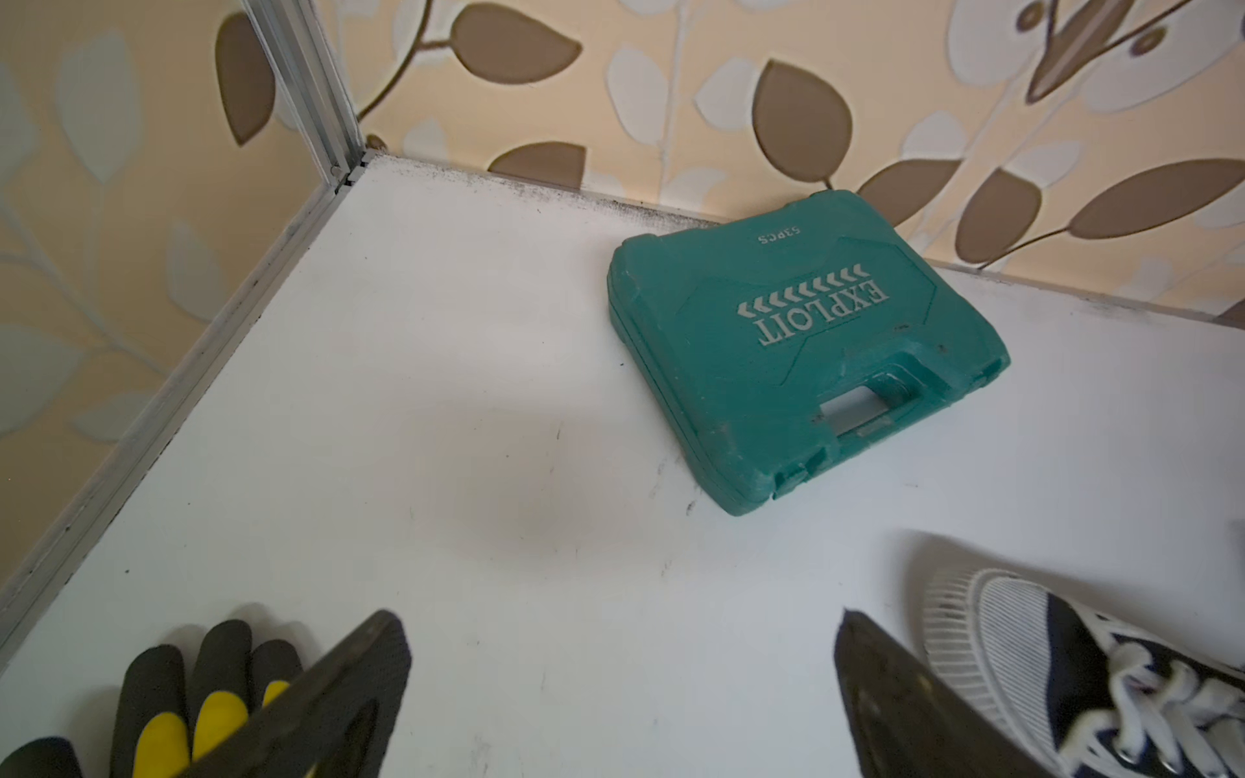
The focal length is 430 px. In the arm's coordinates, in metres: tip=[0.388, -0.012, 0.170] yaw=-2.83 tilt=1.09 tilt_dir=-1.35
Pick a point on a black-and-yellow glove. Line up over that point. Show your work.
Black-and-yellow glove: at (189, 695)
Going straight down, the gripper lands at: (572, 678)
Error right in the image ≈ -0.165 m
Error up in the image ≈ -0.007 m
Image right, in the arm's axes = (cos(yaw), sin(yaw)) = (cos(-2.83), sin(-2.83)) = (-0.952, -0.307)
Image up, in the arm's axes = (-sin(yaw), cos(yaw)) = (0.307, -0.952)
Move = error right × image right + error up × image up = -0.165 × (-0.952, -0.307) + (-0.007) × (0.307, -0.952) = (0.155, 0.057) m
New position = tip + move = (0.388, -0.012) + (0.155, 0.057) = (0.543, 0.045) m
Length of the move = √(0.155² + 0.057²) = 0.165 m
Already lined up (within 0.02 m)? 0.165 ≥ 0.02, so no
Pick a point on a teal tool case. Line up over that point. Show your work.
Teal tool case: at (802, 345)
Going straight down, the gripper lands at: (572, 678)
Error right in the image ≈ 0.135 m
Error up in the image ≈ 0.168 m
Image right, in the arm's axes = (cos(yaw), sin(yaw)) = (cos(-2.83), sin(-2.83)) = (-0.952, -0.307)
Image up, in the arm's axes = (-sin(yaw), cos(yaw)) = (0.307, -0.952)
Move = error right × image right + error up × image up = 0.135 × (-0.952, -0.307) + 0.168 × (0.307, -0.952) = (-0.077, -0.201) m
New position = tip + move = (0.388, -0.012) + (-0.077, -0.201) = (0.311, -0.213) m
Length of the move = √((-0.077)² + (-0.201)²) = 0.215 m
Already lined up (within 0.02 m)? 0.215 ≥ 0.02, so no
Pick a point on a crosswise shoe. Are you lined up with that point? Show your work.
Crosswise shoe: at (1009, 640)
Going straight down, the gripper lands at: (572, 678)
Error right in the image ≈ 0.216 m
Error up in the image ≈ 0.012 m
Image right, in the arm's axes = (cos(yaw), sin(yaw)) = (cos(-2.83), sin(-2.83)) = (-0.952, -0.307)
Image up, in the arm's axes = (-sin(yaw), cos(yaw)) = (0.307, -0.952)
Move = error right × image right + error up × image up = 0.216 × (-0.952, -0.307) + 0.012 × (0.307, -0.952) = (-0.202, -0.078) m
New position = tip + move = (0.388, -0.012) + (-0.202, -0.078) = (0.186, -0.090) m
Length of the move = √((-0.202)² + (-0.078)²) = 0.217 m
Lined up (within 0.02 m)? 0.217 ≥ 0.02, so no
